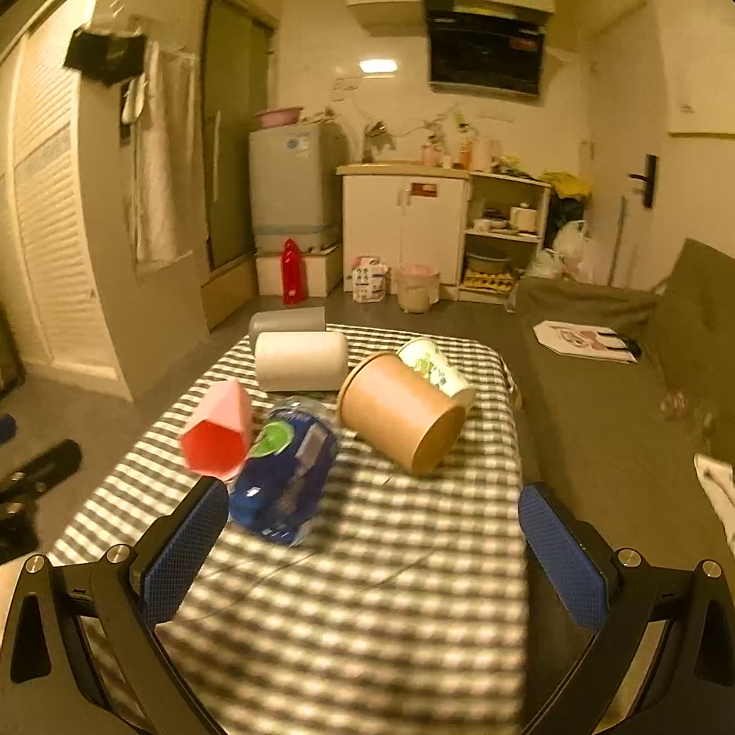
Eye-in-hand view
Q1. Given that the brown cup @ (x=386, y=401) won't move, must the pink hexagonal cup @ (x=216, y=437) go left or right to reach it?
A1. right

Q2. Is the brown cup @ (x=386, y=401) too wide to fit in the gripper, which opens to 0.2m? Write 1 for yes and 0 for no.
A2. 0

